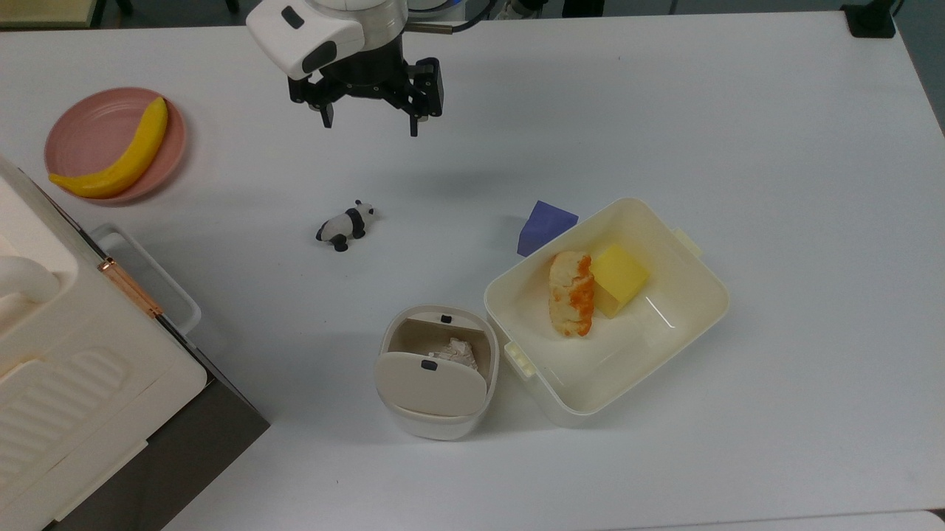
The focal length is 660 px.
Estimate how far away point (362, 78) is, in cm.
58.7
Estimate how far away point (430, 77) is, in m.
0.621
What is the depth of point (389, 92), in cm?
63.7
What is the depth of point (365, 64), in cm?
57.0
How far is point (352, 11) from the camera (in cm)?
50.0
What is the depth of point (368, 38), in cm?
53.2
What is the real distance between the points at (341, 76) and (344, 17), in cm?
8.8
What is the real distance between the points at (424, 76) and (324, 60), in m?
0.122
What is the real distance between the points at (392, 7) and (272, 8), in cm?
9.4
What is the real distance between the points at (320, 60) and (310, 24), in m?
0.027
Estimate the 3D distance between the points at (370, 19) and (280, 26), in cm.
7.1
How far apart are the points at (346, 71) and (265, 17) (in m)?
0.085
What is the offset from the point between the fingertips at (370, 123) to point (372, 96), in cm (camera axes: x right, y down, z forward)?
1.1, -1.3, -6.4
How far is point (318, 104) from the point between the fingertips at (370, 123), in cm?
6.7
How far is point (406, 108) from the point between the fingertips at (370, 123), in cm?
6.9
